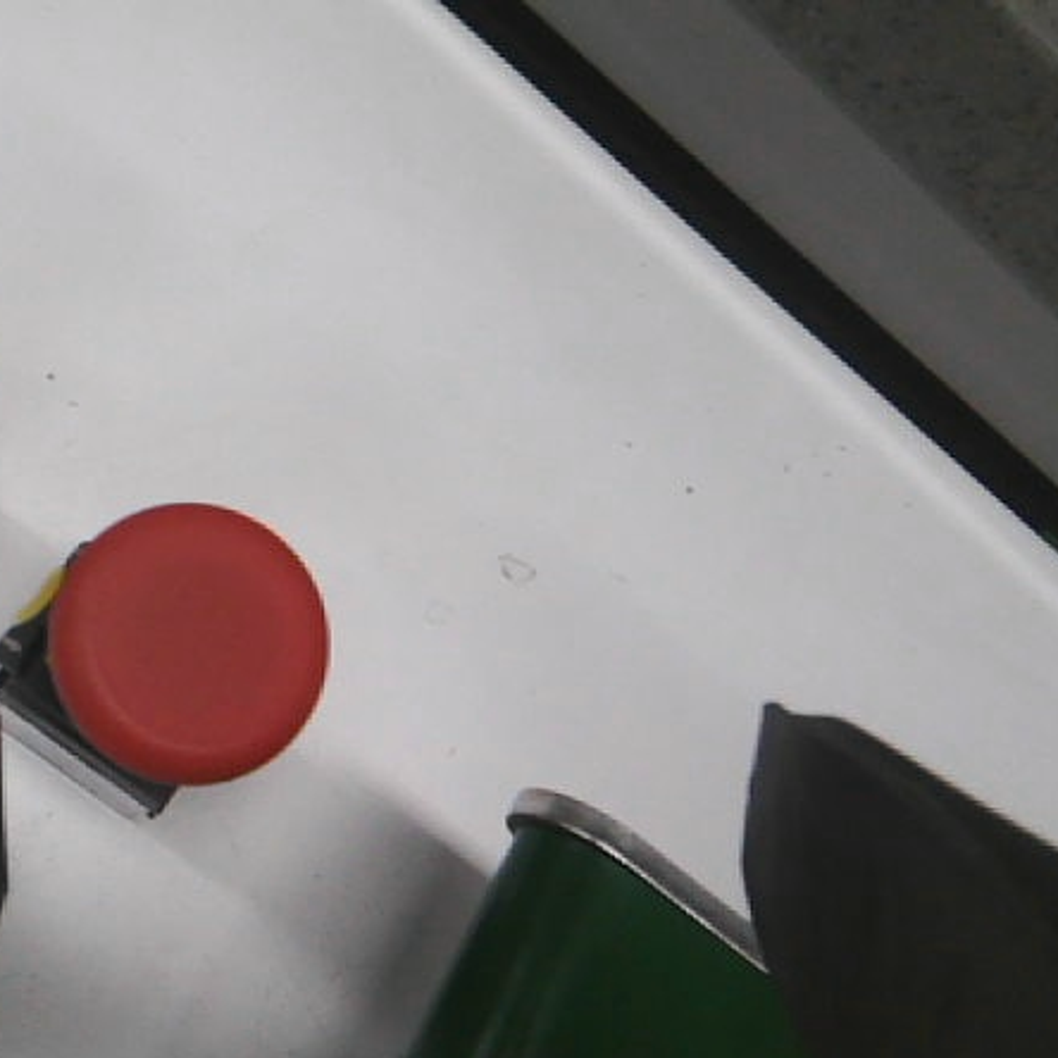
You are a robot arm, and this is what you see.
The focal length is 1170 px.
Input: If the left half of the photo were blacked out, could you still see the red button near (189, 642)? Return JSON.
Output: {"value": "no"}
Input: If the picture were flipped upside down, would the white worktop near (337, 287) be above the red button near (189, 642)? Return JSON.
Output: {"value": "no"}
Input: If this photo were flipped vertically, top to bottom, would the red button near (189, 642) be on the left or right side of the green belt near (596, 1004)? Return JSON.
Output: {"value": "left"}
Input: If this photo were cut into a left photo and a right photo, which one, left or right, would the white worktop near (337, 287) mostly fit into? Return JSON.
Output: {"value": "left"}
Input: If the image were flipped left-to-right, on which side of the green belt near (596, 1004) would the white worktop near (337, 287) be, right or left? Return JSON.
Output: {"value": "right"}
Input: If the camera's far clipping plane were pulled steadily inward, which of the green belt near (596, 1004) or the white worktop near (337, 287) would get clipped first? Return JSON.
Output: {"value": "the white worktop"}
